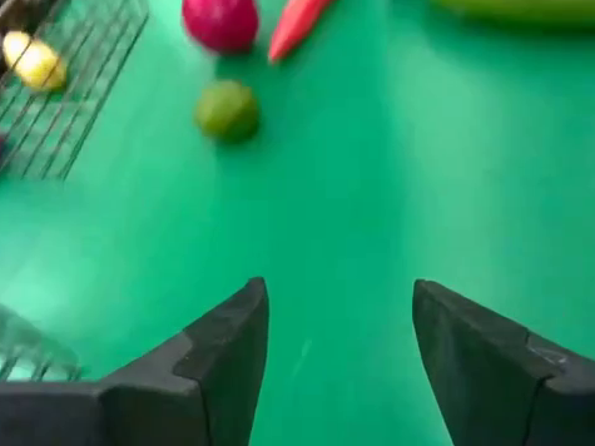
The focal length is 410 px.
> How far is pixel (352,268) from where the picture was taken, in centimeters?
25.3
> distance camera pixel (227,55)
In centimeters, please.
39.7
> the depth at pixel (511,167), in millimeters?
262
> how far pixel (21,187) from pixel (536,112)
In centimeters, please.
43.2
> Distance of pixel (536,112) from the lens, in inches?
11.0
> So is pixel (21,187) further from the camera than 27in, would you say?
no
